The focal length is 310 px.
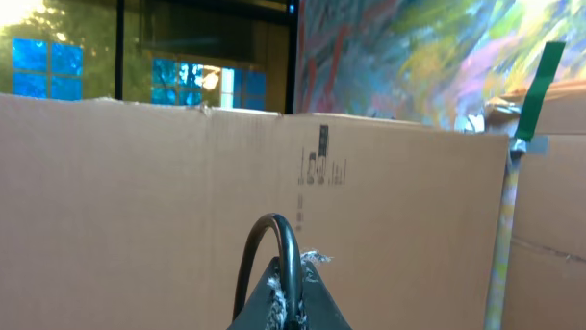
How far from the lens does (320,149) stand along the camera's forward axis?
65.5 centimetres

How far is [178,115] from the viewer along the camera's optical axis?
543mm

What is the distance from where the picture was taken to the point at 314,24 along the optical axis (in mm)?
2031

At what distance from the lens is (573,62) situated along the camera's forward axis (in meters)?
0.78

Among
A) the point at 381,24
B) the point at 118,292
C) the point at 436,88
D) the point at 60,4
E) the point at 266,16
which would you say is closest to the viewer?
the point at 118,292

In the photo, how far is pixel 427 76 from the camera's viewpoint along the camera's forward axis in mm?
1196

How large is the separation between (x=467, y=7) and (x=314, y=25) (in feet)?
3.76

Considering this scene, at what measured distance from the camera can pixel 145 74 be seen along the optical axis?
2.02 meters

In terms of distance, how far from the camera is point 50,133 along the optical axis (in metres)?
0.47

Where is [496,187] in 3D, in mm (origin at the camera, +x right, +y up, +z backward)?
(588, -64, -885)

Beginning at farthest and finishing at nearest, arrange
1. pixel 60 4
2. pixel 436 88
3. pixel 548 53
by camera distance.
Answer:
pixel 60 4, pixel 436 88, pixel 548 53

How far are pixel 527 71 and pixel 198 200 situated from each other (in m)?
0.95

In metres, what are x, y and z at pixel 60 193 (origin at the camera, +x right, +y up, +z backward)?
(-0.362, -0.045, -0.487)

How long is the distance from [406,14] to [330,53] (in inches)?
23.96

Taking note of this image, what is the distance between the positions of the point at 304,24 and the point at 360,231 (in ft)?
6.03

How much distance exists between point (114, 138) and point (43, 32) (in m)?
1.85

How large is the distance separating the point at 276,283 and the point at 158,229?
1.737 feet

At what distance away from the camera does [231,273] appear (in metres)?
0.60

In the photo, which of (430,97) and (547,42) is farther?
(430,97)

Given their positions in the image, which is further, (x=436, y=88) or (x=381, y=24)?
(x=381, y=24)

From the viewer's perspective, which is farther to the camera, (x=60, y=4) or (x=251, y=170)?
(x=60, y=4)

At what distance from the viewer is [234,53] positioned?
7.279ft

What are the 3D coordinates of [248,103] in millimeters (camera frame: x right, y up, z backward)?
(-322, 451, -2292)
